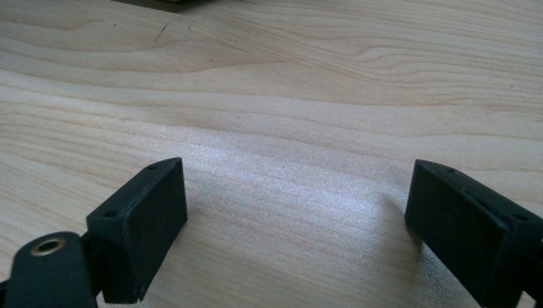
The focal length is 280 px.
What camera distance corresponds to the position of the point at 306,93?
170 mm

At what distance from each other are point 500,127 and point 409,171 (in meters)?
0.07

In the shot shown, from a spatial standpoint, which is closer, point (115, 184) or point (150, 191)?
point (150, 191)

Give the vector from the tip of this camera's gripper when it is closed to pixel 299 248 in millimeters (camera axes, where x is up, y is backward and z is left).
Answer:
(-36, -13, -4)

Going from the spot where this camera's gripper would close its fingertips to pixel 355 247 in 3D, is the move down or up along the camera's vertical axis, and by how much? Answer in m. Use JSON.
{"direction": "down", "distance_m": 0.036}

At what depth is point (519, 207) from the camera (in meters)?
0.07

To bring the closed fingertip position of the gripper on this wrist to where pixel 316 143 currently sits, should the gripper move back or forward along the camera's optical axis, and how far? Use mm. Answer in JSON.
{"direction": "forward", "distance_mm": 40}

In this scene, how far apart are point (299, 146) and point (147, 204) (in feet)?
0.30

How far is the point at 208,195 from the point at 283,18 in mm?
144

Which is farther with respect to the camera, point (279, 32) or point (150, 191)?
point (279, 32)

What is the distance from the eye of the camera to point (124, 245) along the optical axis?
0.07m

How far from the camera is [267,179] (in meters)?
0.14

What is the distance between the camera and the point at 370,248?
0.13 m

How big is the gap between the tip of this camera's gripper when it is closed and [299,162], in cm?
3.5

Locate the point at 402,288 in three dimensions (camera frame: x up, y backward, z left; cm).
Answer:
(-5.7, -11.8, -5.6)

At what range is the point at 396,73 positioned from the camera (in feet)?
0.58

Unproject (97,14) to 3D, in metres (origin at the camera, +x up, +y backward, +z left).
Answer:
(0.104, -0.207, 0.130)

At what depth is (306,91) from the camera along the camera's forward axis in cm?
17.1

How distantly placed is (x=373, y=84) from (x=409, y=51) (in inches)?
1.64

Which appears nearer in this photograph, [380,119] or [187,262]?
[187,262]

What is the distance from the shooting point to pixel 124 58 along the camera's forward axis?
18.5cm

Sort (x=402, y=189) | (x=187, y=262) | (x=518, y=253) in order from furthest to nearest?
(x=402, y=189), (x=187, y=262), (x=518, y=253)

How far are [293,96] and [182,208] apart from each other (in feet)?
0.32

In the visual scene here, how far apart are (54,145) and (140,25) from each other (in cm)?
10.5

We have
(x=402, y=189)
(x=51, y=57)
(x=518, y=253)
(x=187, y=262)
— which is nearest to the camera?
(x=518, y=253)

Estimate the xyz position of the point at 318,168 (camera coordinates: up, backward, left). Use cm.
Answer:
(-0.8, -14.5, -2.5)

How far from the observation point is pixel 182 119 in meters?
0.16
